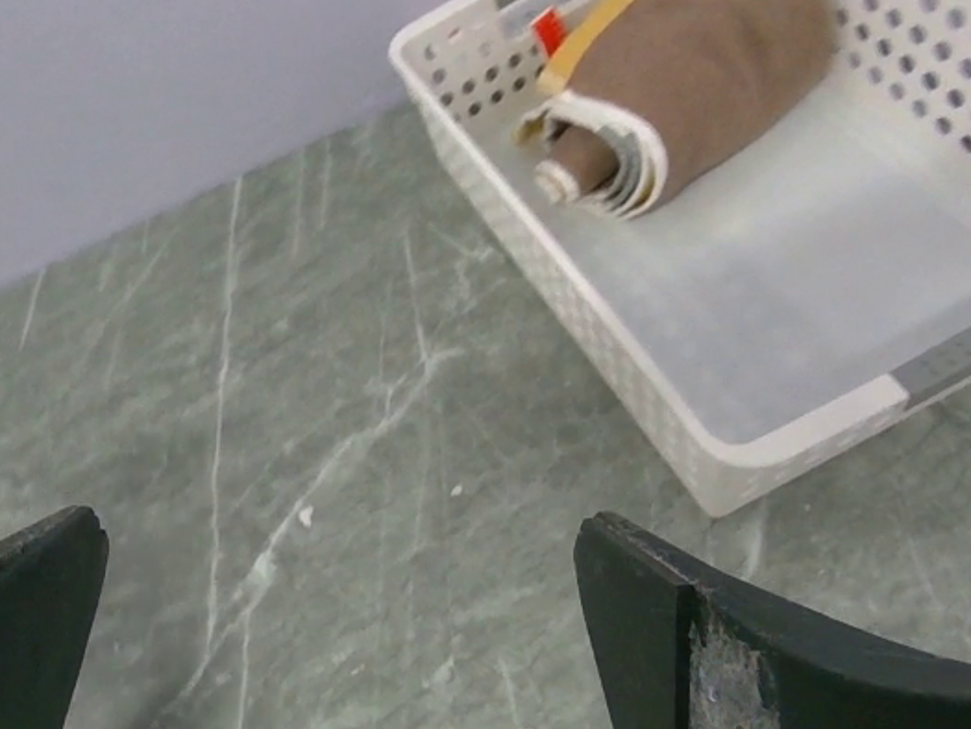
Q1. How far is the basket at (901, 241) from the end effector fingertips? Tell me briefly.
A1. My estimate: 13.9 inches.

Q2. Say how far the tool tip is from the towel at (685, 65). Tell me briefly.
A2. Roughly 13.0 inches.

